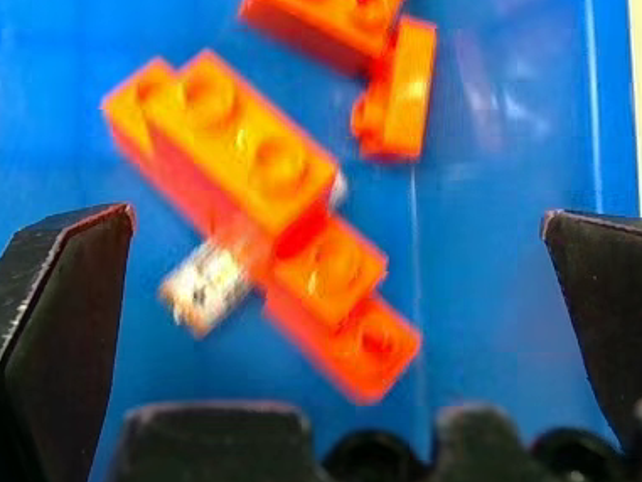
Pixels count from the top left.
Input: How far does the camera sit from the spot at pixel <597, 37>?
Output: Around 11.6 centimetres.
Input: How far does the camera sit from the spot at pixel <2, 93>?
Output: Estimated at 13.6 centimetres.
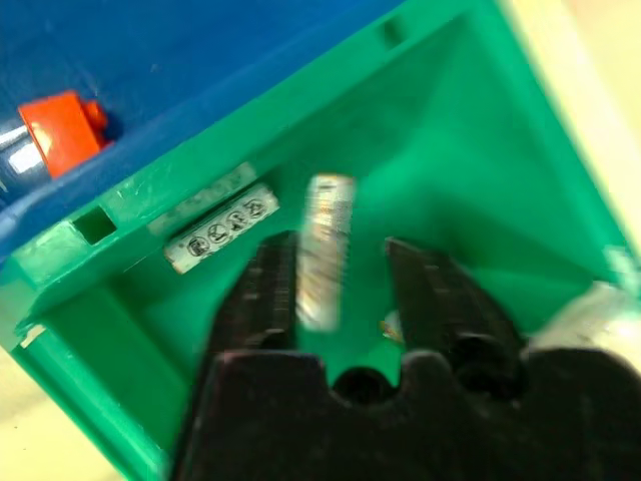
Input: How far does the camera sit from the spot at pixel <262, 273>?
Output: Around 9.1 centimetres.
Input: How far does the camera sit from the spot at pixel <552, 236>?
Output: Estimated at 12.8 centimetres.
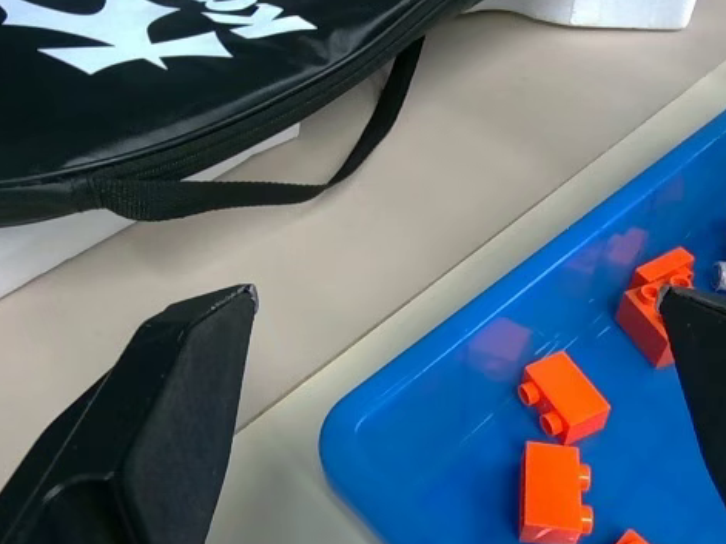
Input: How far does the camera sit from the spot at pixel <213, 96>?
Output: Around 24.7 centimetres.
Input: How far does the camera sit from the spot at pixel <541, 506>?
Output: Estimated at 18.6 centimetres.
